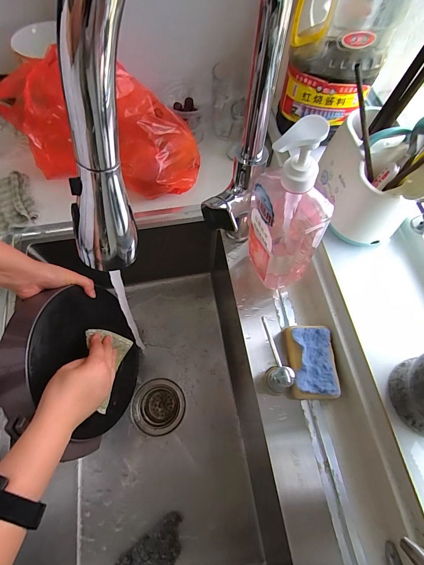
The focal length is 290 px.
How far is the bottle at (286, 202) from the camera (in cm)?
38.0
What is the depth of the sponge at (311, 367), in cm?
42.8
